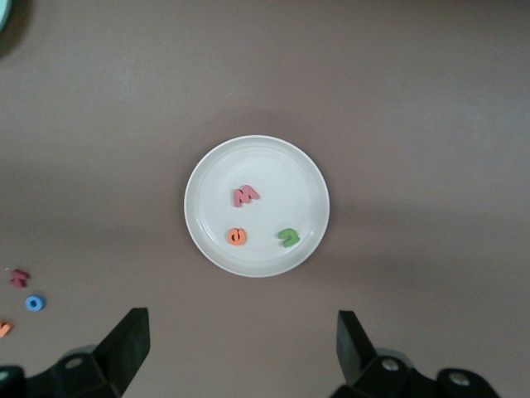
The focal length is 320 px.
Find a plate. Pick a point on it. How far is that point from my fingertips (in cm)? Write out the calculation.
Where the fingertips would meet: at (246, 317), depth ≈ 16.4 cm
Plate: at (257, 186), depth ≈ 45.2 cm
Forward = object depth - fingertip depth = 45.2 - 16.4 = 28.8 cm
Right of the fingertips ≈ -0.3 cm
Down from the fingertips ≈ -8.0 cm
Distance = √(forward² + right² + down²) = √(28.8² + (-0.3)² + (-8.0)²) = 29.9 cm
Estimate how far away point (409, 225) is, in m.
0.463
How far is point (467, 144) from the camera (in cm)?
44.0
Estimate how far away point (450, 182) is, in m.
0.451
